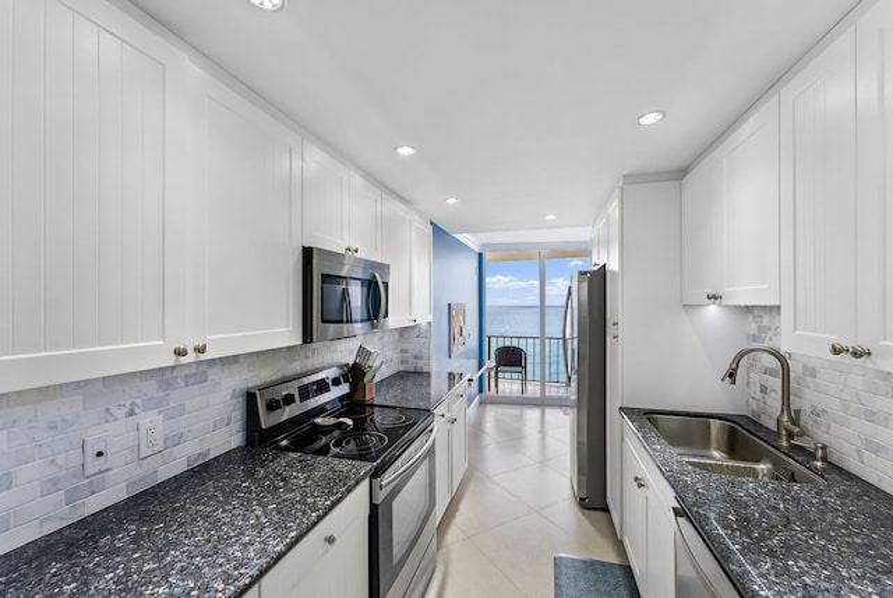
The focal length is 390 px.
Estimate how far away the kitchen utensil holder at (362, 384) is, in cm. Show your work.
Edge pixels: (360, 364), (361, 401)
True size ≈ 23.8 cm
Apparent size = √((361 - 360)² + (401 - 364)²) = 37 px
Depth = focal length × true size / apparent size = 390 × 23.8 / 37 = 250.9 cm
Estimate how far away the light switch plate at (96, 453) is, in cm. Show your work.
Edge pixels: (95, 435), (96, 475)
True size ≈ 11.8 cm
Apparent size = √((96 - 95)² + (475 - 435)²) = 40 px
Depth = focal length × true size / apparent size = 390 × 11.8 / 40 = 115.0 cm
